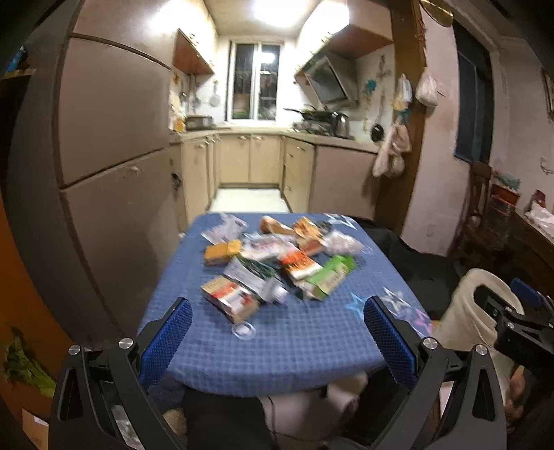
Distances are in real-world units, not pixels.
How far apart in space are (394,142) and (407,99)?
0.291 metres

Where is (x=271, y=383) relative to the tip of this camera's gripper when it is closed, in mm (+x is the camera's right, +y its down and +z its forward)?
(-7, 193, 140)

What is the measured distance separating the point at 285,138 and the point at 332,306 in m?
2.154

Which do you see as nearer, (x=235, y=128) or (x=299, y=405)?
(x=299, y=405)

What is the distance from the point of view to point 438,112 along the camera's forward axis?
837mm

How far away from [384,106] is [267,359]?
165.7 cm

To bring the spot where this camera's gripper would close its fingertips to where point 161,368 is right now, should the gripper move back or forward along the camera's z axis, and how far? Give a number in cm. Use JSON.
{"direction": "back", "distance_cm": 6.0}

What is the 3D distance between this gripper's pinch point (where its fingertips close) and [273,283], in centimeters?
27.2

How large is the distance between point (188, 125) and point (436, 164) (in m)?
2.494

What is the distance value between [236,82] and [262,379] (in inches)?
131.68

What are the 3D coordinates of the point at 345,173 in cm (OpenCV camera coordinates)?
(44.5, -40.5, 129.0)

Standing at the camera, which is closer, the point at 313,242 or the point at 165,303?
the point at 165,303

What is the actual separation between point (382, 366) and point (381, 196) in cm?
129.4

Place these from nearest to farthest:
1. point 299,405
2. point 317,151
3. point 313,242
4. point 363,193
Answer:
point 313,242, point 299,405, point 317,151, point 363,193

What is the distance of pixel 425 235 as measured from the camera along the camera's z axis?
1.265 metres

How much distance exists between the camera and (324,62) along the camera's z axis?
4.633 feet

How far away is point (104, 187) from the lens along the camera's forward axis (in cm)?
37.9

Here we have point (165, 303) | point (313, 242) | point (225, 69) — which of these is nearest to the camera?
point (165, 303)

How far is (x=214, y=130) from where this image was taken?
2.070m

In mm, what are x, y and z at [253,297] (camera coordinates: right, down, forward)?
(-43, 116, 388)

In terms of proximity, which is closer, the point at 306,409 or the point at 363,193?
the point at 306,409

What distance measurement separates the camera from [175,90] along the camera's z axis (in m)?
1.875

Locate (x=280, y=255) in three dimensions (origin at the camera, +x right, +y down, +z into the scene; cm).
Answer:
(1.0, 4.4, 46.6)

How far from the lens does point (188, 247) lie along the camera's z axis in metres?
0.543

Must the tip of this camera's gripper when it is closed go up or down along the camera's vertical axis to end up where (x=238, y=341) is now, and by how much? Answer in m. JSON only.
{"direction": "down", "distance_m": 0.137}

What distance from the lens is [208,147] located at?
5.977 ft

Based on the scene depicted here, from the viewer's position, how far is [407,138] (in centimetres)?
97.4
